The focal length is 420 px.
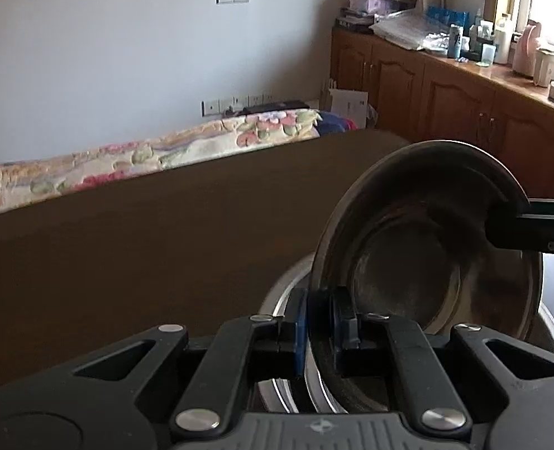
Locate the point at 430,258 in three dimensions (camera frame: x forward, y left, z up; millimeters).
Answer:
(195, -75, -17)

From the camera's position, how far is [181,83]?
1.915 meters

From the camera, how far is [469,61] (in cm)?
144.6

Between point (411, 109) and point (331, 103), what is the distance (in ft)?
1.621

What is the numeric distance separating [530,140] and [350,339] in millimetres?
1356

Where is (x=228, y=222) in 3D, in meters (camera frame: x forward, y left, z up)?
(0.368, 0.043, 0.002)

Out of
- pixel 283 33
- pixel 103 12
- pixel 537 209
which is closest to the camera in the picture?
pixel 537 209

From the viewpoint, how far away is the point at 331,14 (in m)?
1.980

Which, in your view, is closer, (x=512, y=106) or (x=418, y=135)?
(x=512, y=106)

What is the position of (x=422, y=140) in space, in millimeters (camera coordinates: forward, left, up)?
(1650, -605, 353)

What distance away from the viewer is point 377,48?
5.770 feet

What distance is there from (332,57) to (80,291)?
208.2 centimetres

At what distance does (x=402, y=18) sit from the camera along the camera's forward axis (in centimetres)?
170.5

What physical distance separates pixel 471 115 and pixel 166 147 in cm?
107.7

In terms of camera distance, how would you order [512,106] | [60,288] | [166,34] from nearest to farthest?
[60,288] → [512,106] → [166,34]

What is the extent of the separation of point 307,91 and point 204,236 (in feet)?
6.524

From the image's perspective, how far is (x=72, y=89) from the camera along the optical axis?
171.2 cm

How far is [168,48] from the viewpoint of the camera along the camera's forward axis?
1.797m

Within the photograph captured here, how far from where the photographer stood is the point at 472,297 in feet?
0.624

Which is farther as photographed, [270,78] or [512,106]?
[270,78]

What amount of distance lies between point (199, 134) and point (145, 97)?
2.513ft

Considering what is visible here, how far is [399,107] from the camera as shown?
1735 millimetres

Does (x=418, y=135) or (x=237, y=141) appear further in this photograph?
(x=418, y=135)
